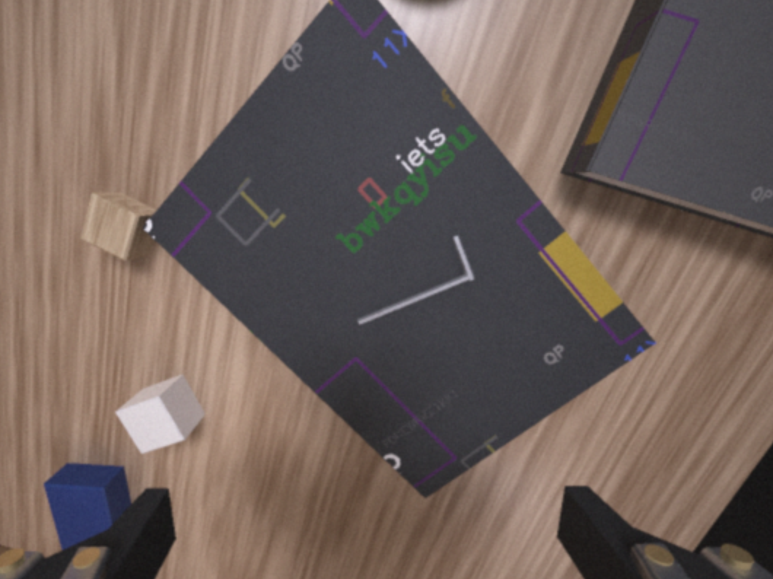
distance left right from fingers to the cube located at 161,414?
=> Left: 11.1cm.
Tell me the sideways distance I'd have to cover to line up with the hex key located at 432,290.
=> Right: 3.7cm.
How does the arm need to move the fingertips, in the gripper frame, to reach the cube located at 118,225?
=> Left: 11.9cm / up: 6.9cm / forward: 12.0cm.
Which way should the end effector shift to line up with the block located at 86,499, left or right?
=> Left.
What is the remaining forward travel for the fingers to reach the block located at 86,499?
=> ~13.4cm.
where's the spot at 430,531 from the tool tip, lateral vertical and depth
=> Right: 5.2cm / down: 13.6cm / forward: 14.0cm.
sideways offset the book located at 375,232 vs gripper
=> Right: 0.9cm.
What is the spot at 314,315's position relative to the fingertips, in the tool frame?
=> Left: 2.2cm / up: 2.3cm / forward: 11.7cm.
